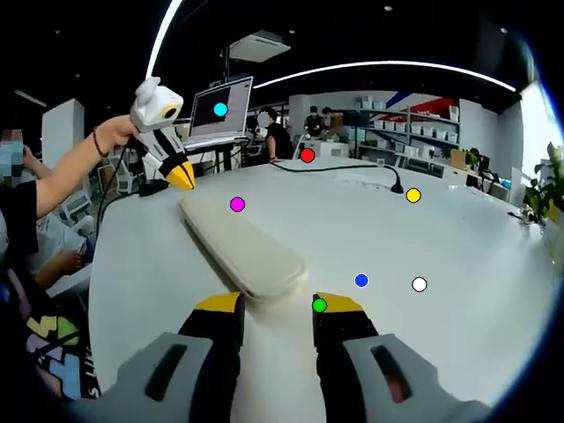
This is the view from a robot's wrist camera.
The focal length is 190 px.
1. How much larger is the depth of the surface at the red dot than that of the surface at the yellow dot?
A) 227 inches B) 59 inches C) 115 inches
C)
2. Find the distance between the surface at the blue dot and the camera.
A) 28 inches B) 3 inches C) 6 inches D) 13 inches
C)
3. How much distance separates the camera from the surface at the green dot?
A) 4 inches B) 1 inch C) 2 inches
A)
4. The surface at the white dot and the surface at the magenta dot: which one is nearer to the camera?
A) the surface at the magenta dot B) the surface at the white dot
B)
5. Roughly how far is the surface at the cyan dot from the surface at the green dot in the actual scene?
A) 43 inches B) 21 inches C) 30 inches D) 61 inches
C)
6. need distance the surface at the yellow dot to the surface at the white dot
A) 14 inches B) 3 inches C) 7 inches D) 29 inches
A)
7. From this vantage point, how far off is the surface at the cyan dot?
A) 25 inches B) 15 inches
A)
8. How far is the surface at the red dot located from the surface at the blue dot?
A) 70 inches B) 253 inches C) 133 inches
C)
